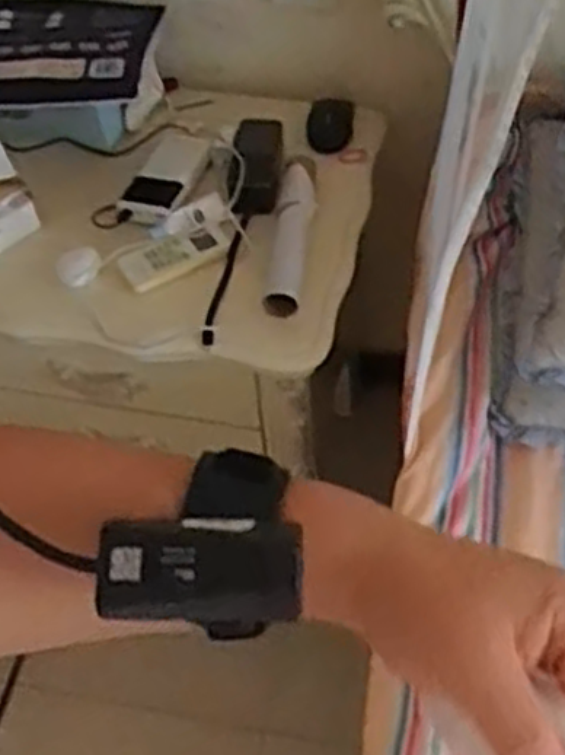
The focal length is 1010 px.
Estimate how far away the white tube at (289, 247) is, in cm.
119.7
